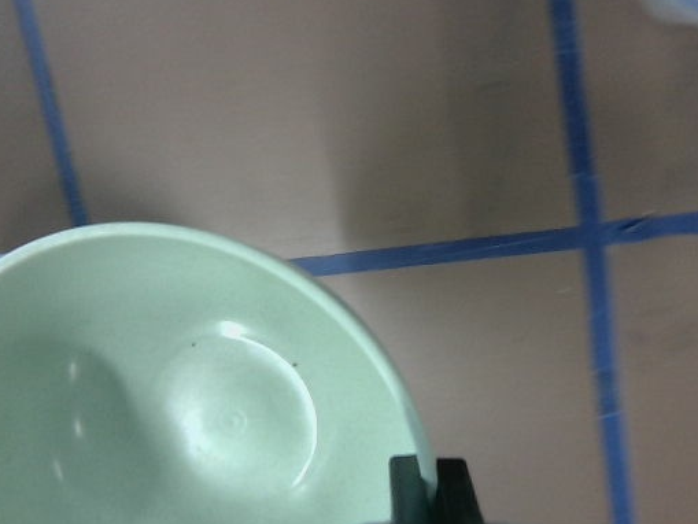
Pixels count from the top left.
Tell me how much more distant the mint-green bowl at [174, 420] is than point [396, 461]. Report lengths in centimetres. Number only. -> 6.0
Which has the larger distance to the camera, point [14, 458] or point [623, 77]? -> point [623, 77]
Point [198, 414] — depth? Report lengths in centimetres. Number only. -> 21.4
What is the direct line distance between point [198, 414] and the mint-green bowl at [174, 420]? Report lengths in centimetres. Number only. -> 0.8
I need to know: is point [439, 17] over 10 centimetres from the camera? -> yes
